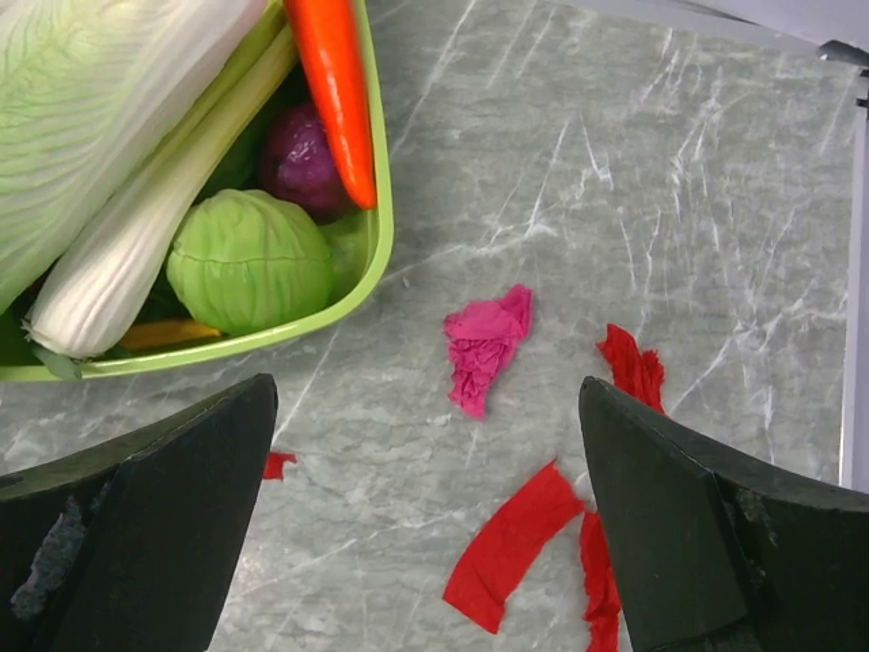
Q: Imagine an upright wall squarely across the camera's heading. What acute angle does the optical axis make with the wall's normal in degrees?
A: 81
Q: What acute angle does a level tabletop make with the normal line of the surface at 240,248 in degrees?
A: 82
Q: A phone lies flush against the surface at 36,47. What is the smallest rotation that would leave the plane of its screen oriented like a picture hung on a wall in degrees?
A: 88
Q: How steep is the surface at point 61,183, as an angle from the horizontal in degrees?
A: 60
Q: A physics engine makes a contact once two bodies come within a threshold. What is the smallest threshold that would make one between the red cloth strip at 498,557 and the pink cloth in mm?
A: 54
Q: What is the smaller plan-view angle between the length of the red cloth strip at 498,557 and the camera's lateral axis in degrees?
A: 51
